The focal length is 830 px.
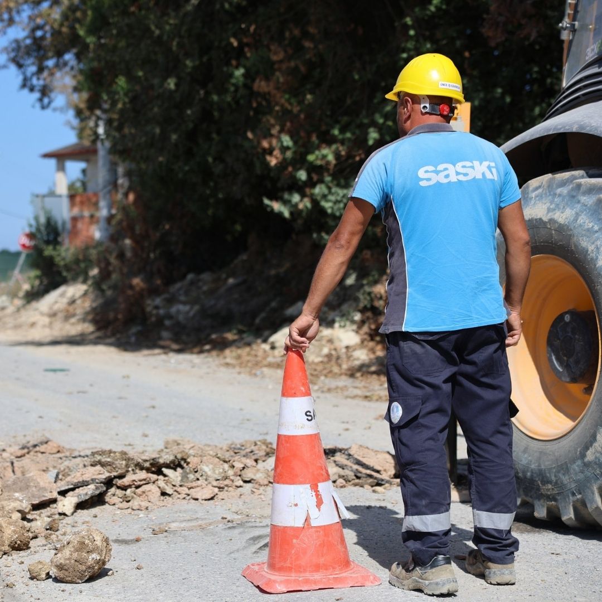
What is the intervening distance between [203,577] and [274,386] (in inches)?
266

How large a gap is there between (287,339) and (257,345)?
10285 mm

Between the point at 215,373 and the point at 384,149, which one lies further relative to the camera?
the point at 215,373

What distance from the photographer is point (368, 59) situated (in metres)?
11.9

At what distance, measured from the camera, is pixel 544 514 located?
3.77 m

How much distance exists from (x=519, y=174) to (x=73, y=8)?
47.7ft

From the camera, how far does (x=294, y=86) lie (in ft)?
40.8

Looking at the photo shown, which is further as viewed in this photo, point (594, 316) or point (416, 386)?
point (594, 316)

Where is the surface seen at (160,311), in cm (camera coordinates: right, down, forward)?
(-303, 23, 1795)

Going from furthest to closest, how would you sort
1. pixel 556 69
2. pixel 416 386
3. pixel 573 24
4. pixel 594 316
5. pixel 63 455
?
pixel 556 69, pixel 63 455, pixel 573 24, pixel 594 316, pixel 416 386

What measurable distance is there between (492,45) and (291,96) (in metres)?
3.53

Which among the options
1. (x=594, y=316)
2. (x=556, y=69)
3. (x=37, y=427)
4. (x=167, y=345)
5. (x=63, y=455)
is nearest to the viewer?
(x=594, y=316)

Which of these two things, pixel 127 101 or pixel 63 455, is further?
pixel 127 101

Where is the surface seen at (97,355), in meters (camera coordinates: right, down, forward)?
(-3.46, 0.93, 14.20)

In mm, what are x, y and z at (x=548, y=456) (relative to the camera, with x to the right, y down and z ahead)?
(1116, 702, 3754)

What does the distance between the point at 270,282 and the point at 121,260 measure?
5254 millimetres

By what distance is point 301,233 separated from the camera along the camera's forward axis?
54.7 feet

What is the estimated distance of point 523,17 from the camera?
374 inches

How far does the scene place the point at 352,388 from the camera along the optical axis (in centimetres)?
988

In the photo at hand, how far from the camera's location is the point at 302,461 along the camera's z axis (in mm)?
3490

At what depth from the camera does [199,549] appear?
12.4 ft

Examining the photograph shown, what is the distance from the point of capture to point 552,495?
370 centimetres

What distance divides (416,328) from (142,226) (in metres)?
16.5
